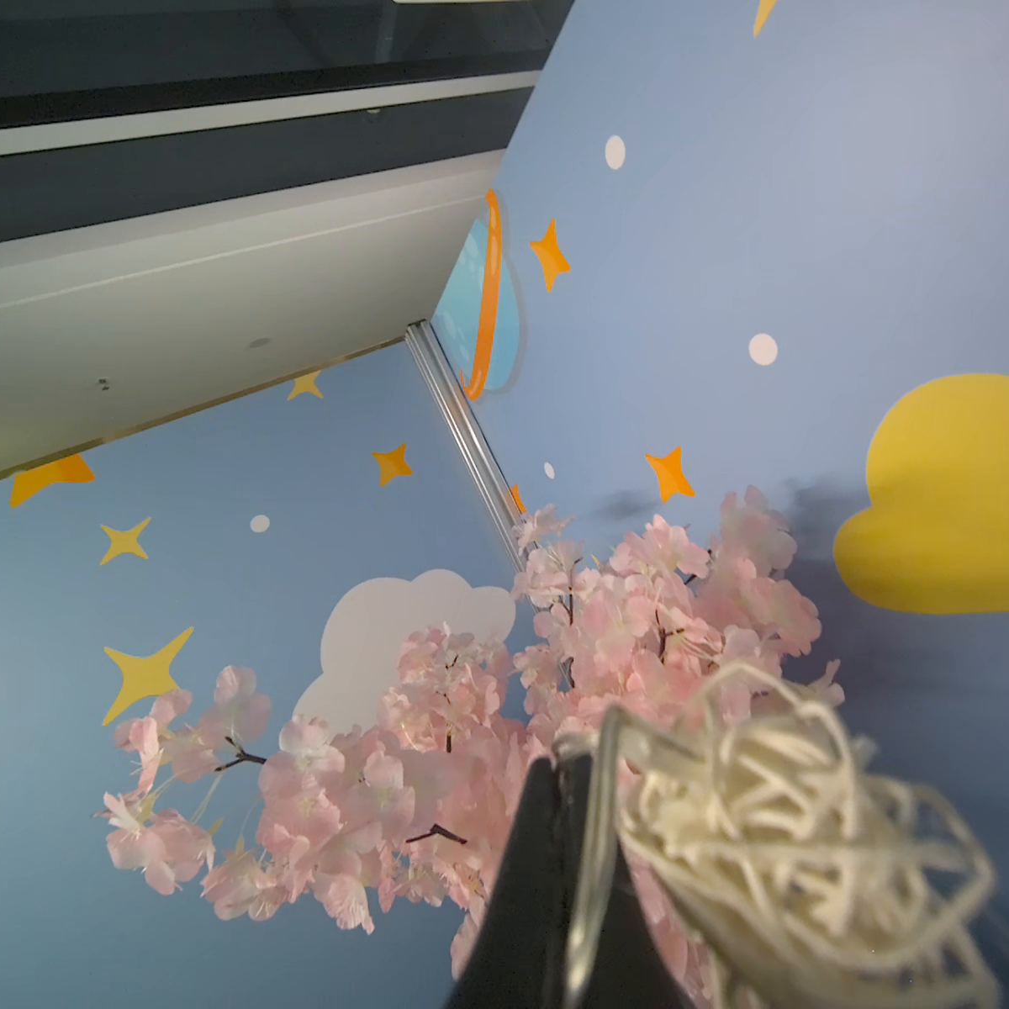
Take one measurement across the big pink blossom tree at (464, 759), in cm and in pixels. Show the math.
True size ≈ 34.3 cm
Endpoints: (201, 888), (801, 594)
Size in the image = √((801 - 201)² + (888 - 594)²) = 668 px
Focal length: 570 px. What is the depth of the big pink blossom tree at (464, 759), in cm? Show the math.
Distance = focal length · true size / size in the image = 570 · 34.3 / 668 = 29.3 cm
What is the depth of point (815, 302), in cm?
34.0
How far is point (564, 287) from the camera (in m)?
0.537
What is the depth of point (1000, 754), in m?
0.348
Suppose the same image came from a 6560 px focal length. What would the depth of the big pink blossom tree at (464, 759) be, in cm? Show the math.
Distance = focal length · true size / size in the image = 6560 · 34.3 / 668 = 336.8 cm
